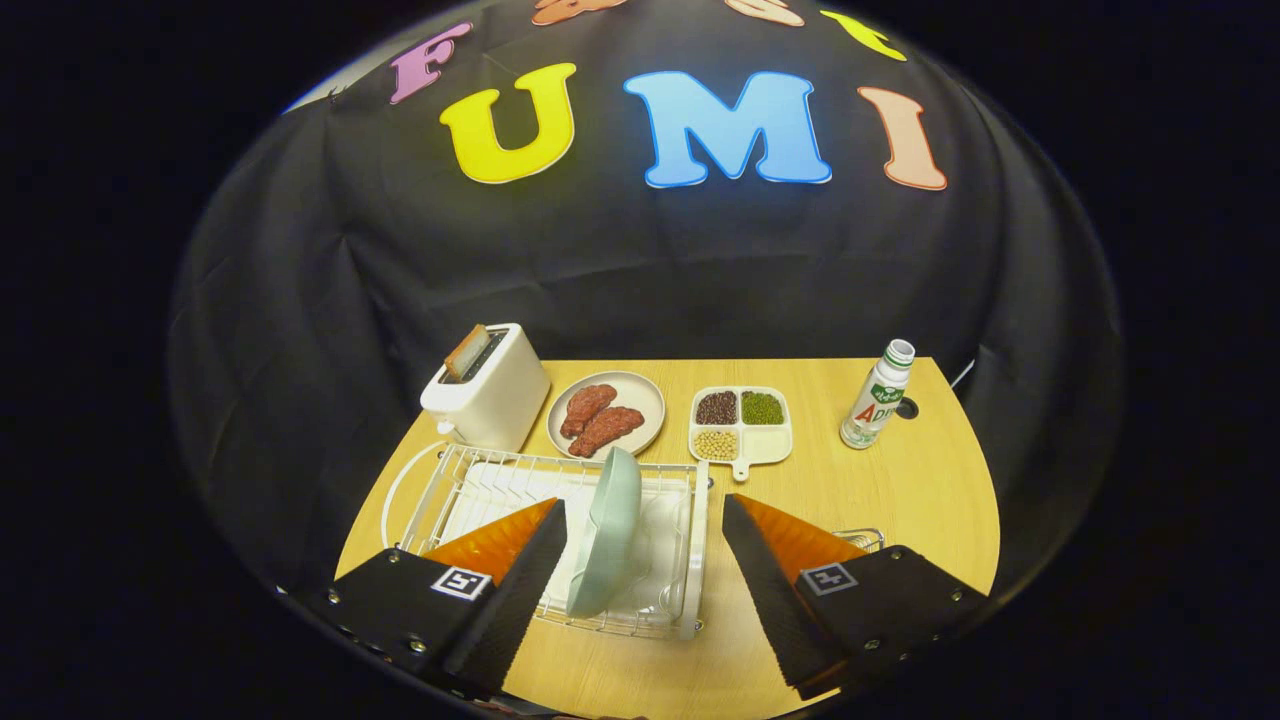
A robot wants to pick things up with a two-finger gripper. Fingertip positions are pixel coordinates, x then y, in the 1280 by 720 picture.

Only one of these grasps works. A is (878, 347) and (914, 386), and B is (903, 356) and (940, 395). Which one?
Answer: A

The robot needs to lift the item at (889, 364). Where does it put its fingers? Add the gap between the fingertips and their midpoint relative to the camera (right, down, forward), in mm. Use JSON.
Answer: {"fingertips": [[872, 358], [915, 378]], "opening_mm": 68, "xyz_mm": [307, -8, 329]}

